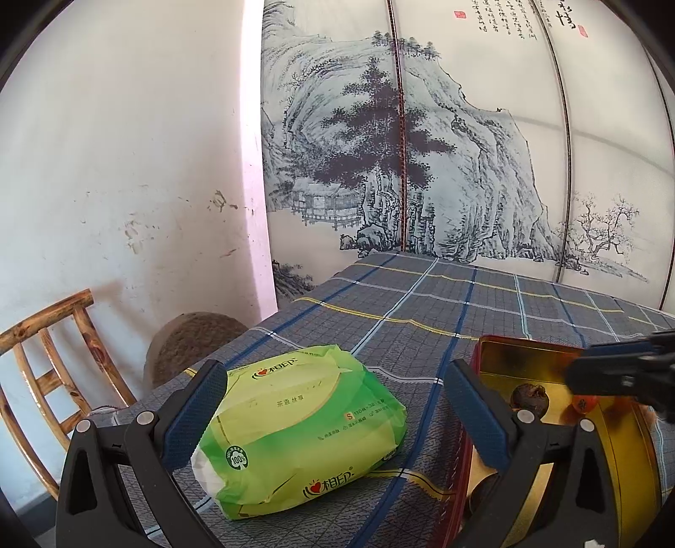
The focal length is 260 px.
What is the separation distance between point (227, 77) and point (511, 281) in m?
1.106

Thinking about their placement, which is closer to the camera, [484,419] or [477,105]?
[484,419]

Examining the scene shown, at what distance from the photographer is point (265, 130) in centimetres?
76.9

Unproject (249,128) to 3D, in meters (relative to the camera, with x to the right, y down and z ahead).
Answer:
(-0.319, -0.581, 0.788)

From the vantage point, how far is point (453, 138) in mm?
561

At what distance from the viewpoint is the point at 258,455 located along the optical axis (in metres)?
0.116

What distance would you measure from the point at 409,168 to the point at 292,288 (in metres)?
0.600

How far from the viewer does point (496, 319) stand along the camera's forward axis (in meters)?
0.341

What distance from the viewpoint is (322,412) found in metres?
0.141

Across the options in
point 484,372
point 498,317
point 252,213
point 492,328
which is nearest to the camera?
point 484,372

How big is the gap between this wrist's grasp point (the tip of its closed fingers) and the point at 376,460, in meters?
0.076

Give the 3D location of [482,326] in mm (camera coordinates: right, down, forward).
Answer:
(210, 57, 326)

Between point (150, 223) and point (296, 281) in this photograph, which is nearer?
point (150, 223)

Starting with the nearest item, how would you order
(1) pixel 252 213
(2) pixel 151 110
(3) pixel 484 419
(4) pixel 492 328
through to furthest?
(3) pixel 484 419 < (4) pixel 492 328 < (2) pixel 151 110 < (1) pixel 252 213

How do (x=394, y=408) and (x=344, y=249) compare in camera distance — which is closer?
(x=394, y=408)

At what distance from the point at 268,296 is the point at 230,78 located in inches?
35.46

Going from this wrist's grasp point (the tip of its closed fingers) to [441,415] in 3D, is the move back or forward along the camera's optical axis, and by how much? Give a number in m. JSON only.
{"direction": "forward", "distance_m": 0.054}

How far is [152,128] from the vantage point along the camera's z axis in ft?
1.674

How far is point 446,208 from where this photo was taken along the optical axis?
2.120ft

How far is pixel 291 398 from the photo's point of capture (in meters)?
0.141

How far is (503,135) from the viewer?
1.629 feet

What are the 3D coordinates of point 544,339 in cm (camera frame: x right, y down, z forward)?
(29.3, 7.5, 27.4)

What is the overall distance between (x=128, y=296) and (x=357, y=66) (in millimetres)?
955

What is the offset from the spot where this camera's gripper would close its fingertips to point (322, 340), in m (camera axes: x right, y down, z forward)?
(-0.017, 0.032, 0.184)

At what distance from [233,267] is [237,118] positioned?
574 millimetres

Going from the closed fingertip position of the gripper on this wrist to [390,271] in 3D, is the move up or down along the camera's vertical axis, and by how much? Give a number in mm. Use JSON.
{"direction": "up", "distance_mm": 67}

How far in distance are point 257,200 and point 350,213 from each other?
371 mm
